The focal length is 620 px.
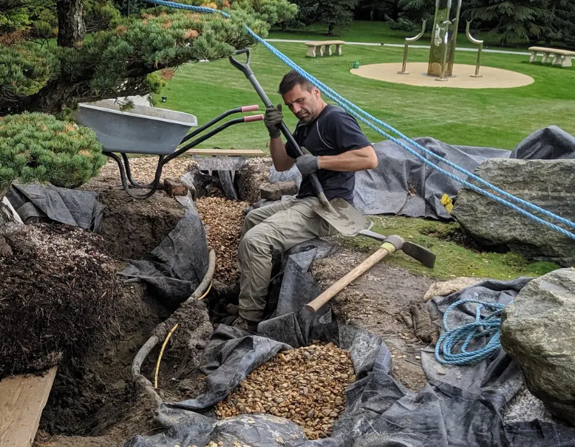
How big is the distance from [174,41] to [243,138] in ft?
15.6

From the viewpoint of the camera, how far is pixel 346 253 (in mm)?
4344

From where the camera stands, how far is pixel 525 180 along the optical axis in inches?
190

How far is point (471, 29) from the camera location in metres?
22.3

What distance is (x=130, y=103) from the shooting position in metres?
3.93

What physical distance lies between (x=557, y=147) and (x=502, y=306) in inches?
107

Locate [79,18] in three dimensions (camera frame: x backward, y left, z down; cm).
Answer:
(-356, 119, -118)

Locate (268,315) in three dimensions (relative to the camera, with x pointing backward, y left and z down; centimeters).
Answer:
(-425, 13, 63)

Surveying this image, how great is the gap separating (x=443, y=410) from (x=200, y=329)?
174 cm

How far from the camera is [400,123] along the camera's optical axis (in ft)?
28.5

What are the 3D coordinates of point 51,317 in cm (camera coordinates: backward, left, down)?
(-330, 126, 50)

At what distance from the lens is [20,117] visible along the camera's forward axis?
9.27 ft

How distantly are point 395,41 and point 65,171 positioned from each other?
1794 cm

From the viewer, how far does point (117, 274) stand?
4.21m

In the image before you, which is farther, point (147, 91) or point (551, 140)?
point (551, 140)

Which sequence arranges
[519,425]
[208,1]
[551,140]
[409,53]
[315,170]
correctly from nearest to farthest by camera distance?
[519,425] < [208,1] < [315,170] < [551,140] < [409,53]

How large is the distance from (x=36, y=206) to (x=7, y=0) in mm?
1388

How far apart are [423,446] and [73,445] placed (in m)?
1.58

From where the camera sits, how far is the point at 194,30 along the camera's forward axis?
2.94 m

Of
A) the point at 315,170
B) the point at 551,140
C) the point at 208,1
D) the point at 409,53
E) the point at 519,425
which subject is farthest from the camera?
the point at 409,53

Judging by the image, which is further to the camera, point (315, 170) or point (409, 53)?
point (409, 53)

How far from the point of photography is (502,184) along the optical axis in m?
4.85

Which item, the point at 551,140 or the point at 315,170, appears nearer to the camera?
the point at 315,170
